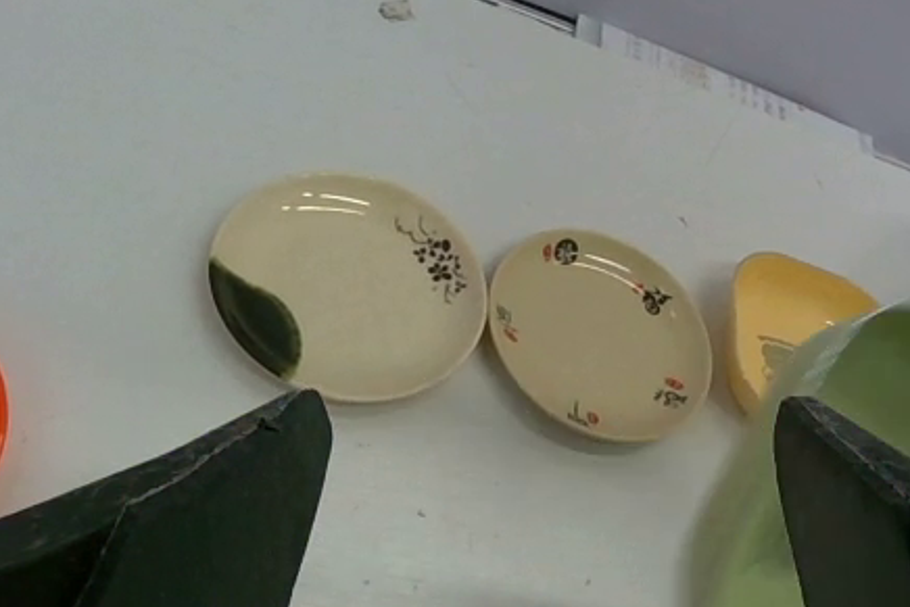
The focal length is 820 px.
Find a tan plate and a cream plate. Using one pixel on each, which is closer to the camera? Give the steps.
Tan plate: at (600, 334), depth ≈ 51.9 cm
Cream plate: at (349, 286), depth ≈ 46.4 cm
Depths: 46.4 < 51.9
Answer: cream plate
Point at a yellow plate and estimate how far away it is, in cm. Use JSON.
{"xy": [785, 297], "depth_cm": 59.6}
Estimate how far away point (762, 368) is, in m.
0.56
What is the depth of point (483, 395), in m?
0.46
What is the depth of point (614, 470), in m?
0.47
